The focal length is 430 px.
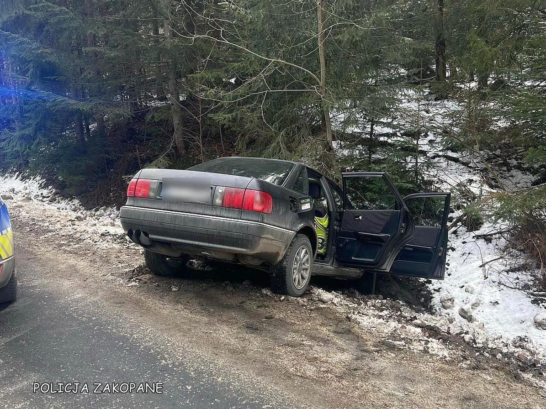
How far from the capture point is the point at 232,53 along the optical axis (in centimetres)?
1015

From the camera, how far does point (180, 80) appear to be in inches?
465

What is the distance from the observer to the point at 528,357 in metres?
4.11

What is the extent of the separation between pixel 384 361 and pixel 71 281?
386 centimetres

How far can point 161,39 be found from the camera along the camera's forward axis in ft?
36.6

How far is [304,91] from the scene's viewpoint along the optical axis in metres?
9.33

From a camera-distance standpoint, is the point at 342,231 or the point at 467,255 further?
the point at 467,255

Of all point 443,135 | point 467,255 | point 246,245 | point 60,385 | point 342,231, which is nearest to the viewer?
point 60,385

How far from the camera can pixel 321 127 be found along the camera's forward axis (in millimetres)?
9711

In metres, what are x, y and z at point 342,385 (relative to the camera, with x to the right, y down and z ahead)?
(0.51, 1.32, 3.11)

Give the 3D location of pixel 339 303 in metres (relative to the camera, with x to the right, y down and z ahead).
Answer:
(0.76, 1.13, 4.87)

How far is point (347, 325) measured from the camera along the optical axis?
14.1 feet

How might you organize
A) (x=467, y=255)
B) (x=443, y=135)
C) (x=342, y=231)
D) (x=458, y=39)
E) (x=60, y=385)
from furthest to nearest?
(x=458, y=39) > (x=443, y=135) > (x=467, y=255) > (x=342, y=231) > (x=60, y=385)

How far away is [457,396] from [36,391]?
2944 mm

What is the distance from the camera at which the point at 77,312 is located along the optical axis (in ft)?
14.0

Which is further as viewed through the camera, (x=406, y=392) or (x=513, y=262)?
(x=513, y=262)

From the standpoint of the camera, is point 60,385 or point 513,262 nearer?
point 60,385

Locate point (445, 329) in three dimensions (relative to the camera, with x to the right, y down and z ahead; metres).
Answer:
(1.87, 1.36, 4.63)

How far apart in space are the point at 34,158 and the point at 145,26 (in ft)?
16.3

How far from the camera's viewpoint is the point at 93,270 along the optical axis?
5.74m

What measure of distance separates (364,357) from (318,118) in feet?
23.0

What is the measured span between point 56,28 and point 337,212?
9945 millimetres

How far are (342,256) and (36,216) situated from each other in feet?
23.4
